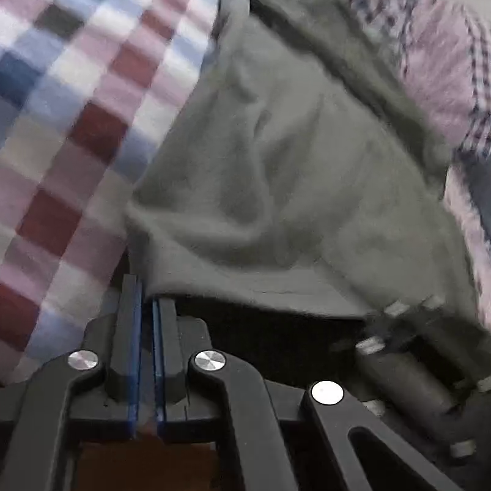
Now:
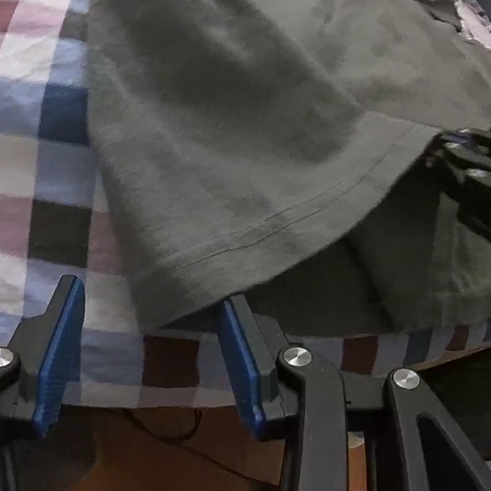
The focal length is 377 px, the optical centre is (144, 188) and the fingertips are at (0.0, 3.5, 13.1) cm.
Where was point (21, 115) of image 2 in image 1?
[143, 171]
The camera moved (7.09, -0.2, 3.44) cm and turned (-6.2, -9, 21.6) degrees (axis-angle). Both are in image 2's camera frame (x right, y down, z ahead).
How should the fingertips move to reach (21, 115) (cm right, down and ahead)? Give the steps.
In image 1: (143, 171)
Lens distortion: small
With the camera's turn undone = (143, 171) rotated by (6.2, 9, -21.6) degrees = (188, 121)
Parallax in x = 188 − 21 = 167 px
Pixels from centre = 188 − 144 = 44 px
Depth = (focal length × move right − pixels from centre × move ahead) / parallax = (377 × 7.09 − 44 × 3.44) / 167 = (2672.93 − 151.36) / 167 = 2521.57 / 167 = 15.1 cm
Right of the camera ≈ -5.2 cm
Down from the camera ≈ -3.1 cm
Offset = (right, down, depth) − fingertips = (-5.2, -3.1, 15.1) − (0.0, 3.5, 13.1) = (-5.2, -6.6, 2.0) cm
Between the fingers? no
